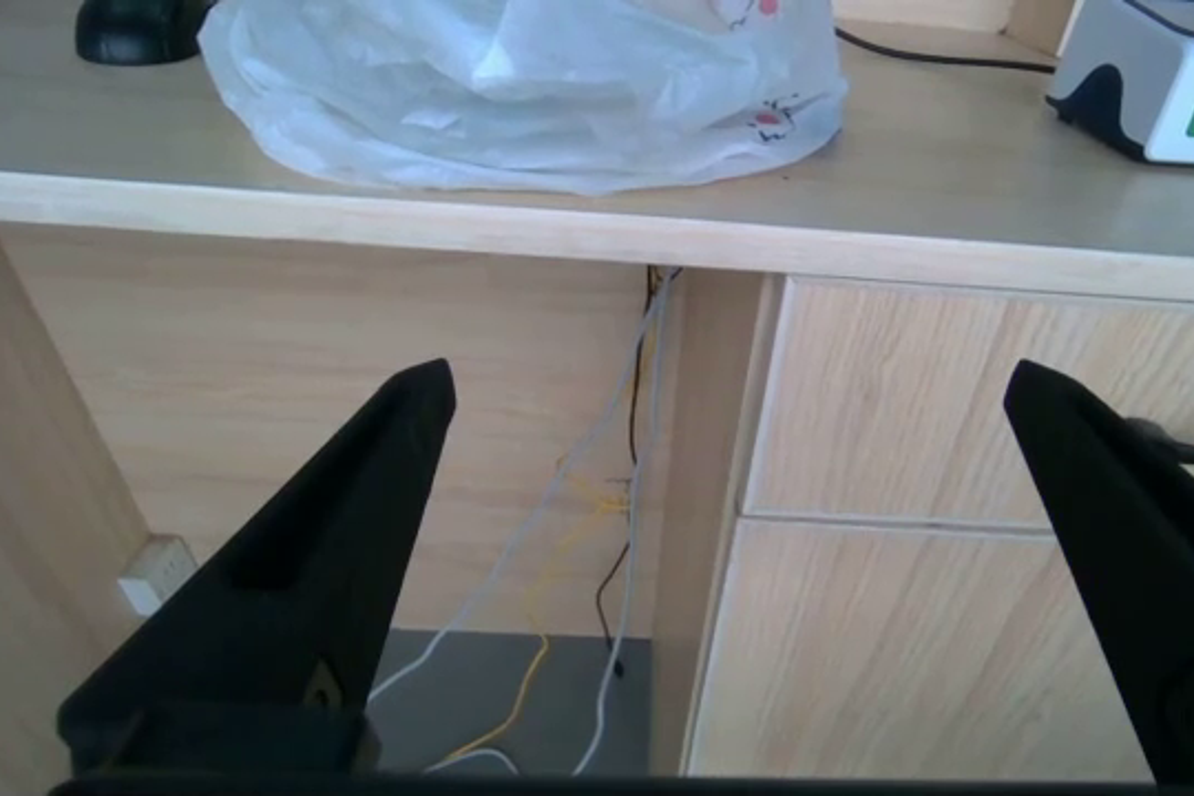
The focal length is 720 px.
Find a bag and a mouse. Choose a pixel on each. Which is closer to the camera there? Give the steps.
Bag: pixel (582, 96), depth ≈ 24.8 cm
Mouse: pixel (131, 32), depth ≈ 36.2 cm
Compare the depths: 24.8 < 36.2
Closer to the camera: bag
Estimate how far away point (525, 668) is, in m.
1.162
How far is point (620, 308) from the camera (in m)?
0.829
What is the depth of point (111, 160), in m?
0.286
